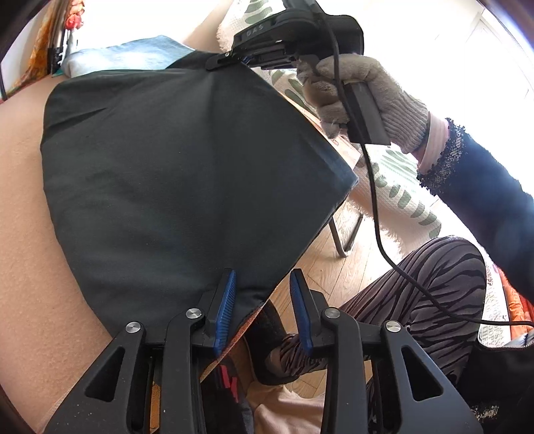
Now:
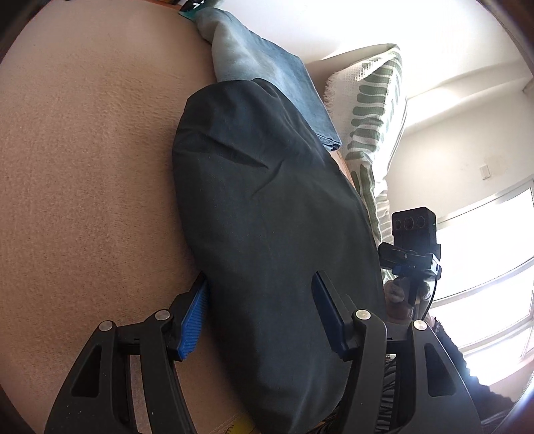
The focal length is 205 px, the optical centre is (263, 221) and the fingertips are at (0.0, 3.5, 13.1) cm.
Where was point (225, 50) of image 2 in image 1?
[76, 74]
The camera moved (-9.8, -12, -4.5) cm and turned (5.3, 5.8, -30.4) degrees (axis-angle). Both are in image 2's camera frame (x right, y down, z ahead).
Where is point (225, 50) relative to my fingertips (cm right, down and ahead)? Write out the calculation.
Match in image 1: (76, 74)
Lens distortion: too large to triangulate
Depth by eye ≈ 18.5 cm
Right of the camera ≈ -4.7 cm
Down from the camera ≈ -21.3 cm
Offset = (right, down, depth) - fingertips = (-4.7, -21.3, 18.5) - (0.0, 3.5, 13.1) = (-4.7, -24.8, 5.4) cm
Would closing now pinch that exact spot? no
